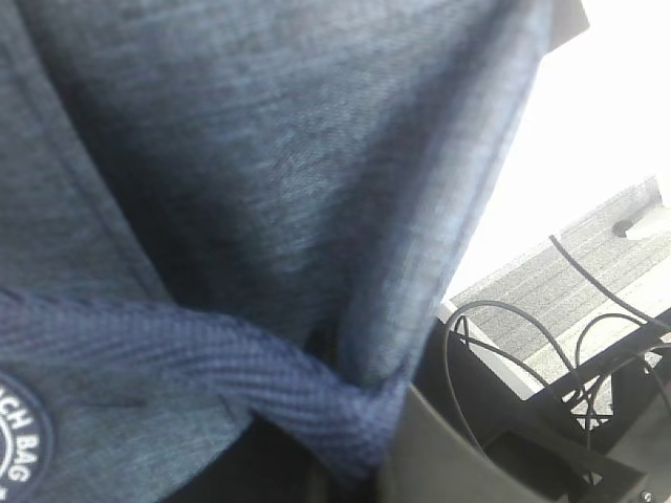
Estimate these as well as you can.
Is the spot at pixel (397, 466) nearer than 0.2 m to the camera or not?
yes

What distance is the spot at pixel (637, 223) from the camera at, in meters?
Depth: 1.568 m.

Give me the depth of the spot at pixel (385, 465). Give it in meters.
Looks like 0.069 m.

